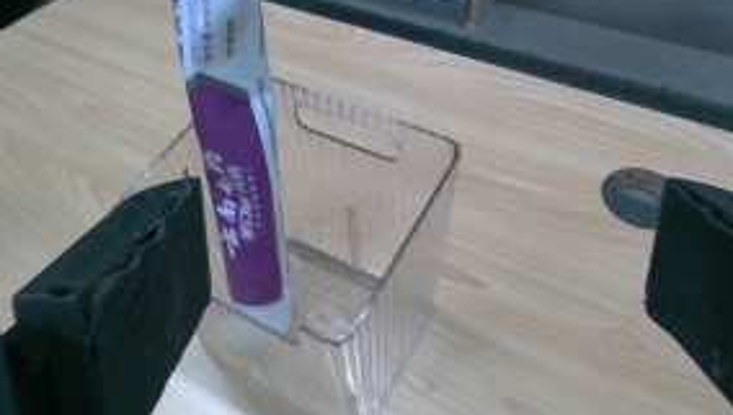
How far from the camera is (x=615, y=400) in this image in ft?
0.870

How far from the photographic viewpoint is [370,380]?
224 millimetres

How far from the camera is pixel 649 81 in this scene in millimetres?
1303

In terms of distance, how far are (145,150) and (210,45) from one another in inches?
7.99

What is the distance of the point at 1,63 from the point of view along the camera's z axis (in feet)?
1.549

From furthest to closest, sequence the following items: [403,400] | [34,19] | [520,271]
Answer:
[34,19]
[520,271]
[403,400]

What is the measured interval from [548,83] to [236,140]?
26.9 cm

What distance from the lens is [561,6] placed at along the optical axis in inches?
59.99

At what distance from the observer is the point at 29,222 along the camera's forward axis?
358mm

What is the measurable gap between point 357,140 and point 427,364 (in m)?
0.119

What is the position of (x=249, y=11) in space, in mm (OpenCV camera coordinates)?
(-45, -75, 212)

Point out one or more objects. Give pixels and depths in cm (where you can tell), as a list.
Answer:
- small grey round disc (633, 197): 34.1 cm
- clear plastic box (391, 248)

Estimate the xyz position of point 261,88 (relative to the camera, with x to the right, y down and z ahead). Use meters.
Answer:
(-0.043, -0.050, 0.232)

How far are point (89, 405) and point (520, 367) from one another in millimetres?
244

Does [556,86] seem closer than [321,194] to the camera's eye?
No

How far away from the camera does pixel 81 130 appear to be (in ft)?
1.348

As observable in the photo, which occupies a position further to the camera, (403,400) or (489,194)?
(489,194)

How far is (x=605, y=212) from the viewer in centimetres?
33.5
